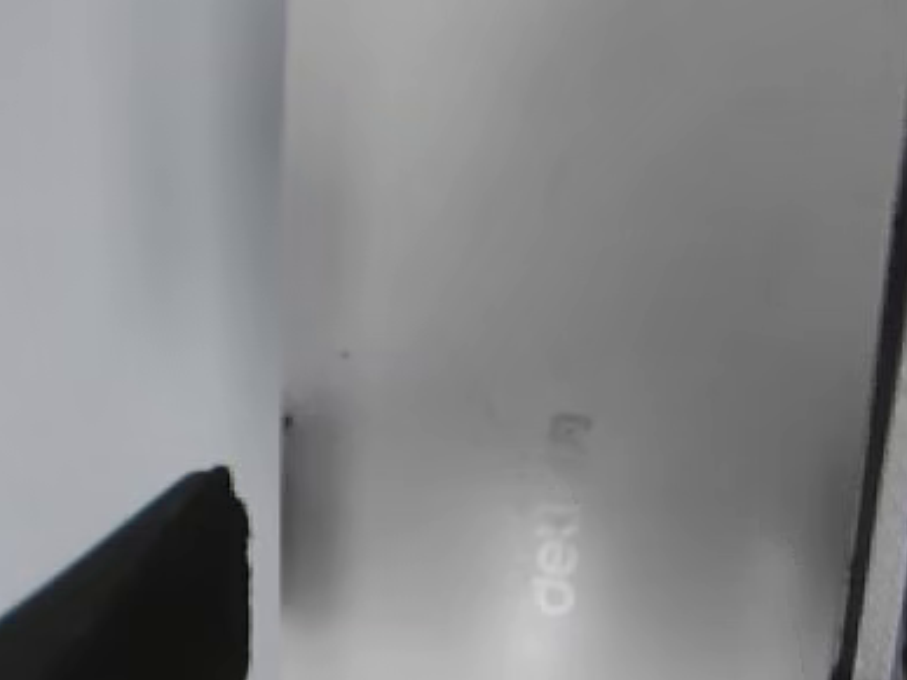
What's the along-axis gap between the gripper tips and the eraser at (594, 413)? 0.9 cm.
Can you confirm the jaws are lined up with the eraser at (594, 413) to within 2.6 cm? Yes.
